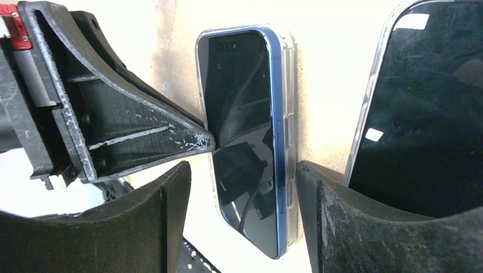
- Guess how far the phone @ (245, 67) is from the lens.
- Looking through the camera, the phone @ (245, 67) is about 13.1 cm away.
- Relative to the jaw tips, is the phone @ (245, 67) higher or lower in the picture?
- In the picture, the phone @ (245, 67) appears higher than the jaw tips.
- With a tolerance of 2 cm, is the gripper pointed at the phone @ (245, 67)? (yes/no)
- no
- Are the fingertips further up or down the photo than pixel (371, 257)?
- In the photo, the fingertips appear further up.
